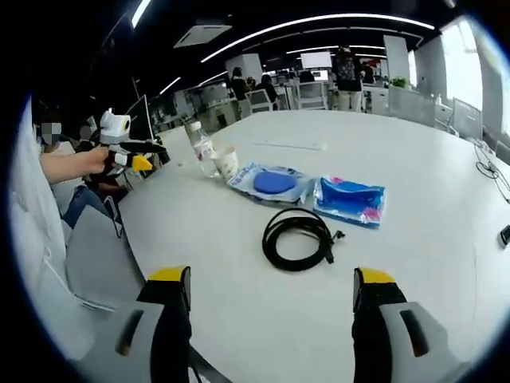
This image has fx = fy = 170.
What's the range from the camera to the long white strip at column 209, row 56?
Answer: 363.8 centimeters.
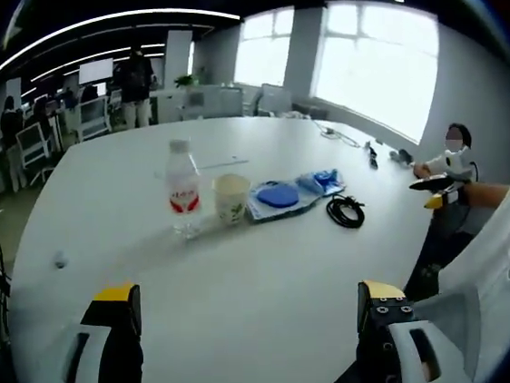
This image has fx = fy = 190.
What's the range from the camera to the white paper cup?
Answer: 36.6 centimeters.
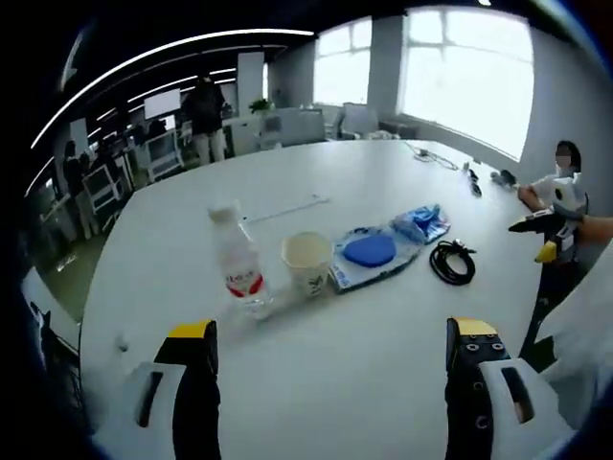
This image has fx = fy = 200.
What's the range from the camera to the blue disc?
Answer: 36.9 centimeters.
